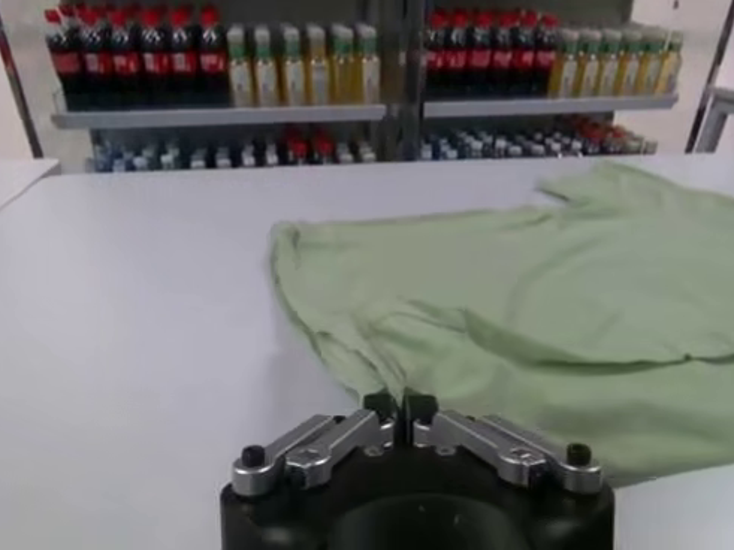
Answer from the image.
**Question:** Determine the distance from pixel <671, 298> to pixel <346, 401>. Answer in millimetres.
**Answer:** 282 millimetres

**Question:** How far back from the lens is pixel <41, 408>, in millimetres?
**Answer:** 274 millimetres

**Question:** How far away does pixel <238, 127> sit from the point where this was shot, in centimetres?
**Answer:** 162 centimetres

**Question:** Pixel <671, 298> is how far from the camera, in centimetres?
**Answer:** 39 centimetres

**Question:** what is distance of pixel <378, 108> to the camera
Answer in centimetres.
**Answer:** 142 centimetres

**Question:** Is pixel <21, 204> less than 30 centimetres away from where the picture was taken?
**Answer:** no

